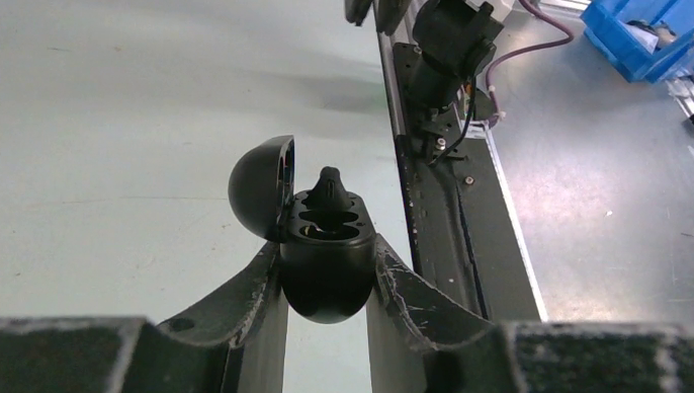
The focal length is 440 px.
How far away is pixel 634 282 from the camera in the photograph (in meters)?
0.487

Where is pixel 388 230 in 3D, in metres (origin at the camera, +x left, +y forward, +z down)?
(-0.043, 0.451, 0.035)

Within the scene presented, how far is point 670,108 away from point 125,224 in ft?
2.608

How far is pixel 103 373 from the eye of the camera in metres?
0.031

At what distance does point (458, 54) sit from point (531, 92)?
23.0 centimetres

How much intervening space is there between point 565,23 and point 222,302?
0.860 m

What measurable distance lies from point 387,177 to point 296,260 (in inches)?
15.53

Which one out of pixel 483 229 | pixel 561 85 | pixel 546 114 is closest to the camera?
pixel 483 229

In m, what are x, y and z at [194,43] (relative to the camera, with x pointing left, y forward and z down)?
(0.190, 0.534, -0.191)

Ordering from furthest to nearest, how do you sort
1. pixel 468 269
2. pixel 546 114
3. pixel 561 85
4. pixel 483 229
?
pixel 561 85 > pixel 546 114 > pixel 483 229 > pixel 468 269

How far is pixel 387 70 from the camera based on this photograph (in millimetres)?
591

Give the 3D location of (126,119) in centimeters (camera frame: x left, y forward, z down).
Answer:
(23.2, 44.9, -8.2)

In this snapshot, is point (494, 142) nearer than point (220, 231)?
No

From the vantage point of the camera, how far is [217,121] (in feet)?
1.560

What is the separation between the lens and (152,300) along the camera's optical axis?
35.9 centimetres

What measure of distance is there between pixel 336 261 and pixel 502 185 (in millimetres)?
458

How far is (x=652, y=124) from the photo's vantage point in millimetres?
663

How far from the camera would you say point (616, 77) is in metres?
0.712

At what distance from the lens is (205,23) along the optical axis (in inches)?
21.93

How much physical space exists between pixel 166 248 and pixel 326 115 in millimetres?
238

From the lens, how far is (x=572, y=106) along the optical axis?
2.096ft

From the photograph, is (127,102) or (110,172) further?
(127,102)

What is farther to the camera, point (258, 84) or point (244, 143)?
point (258, 84)
